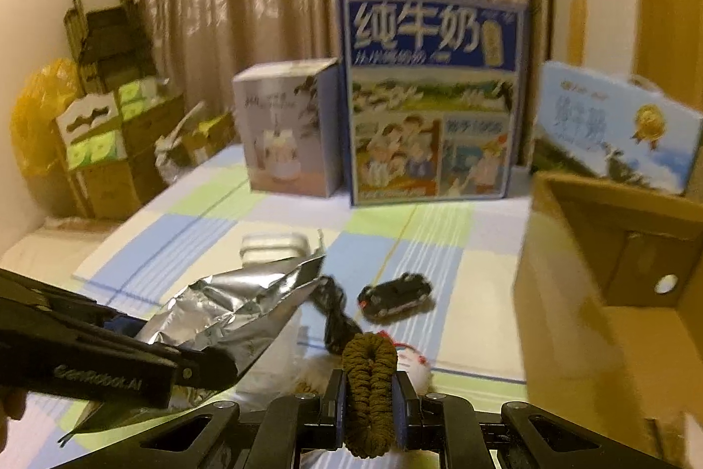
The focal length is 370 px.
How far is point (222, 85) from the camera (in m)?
1.426
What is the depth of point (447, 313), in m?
0.330
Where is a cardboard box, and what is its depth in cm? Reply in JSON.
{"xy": [599, 125], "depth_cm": 39.9}
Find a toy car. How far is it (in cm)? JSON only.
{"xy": [397, 295], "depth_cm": 32.3}
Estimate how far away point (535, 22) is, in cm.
94.8
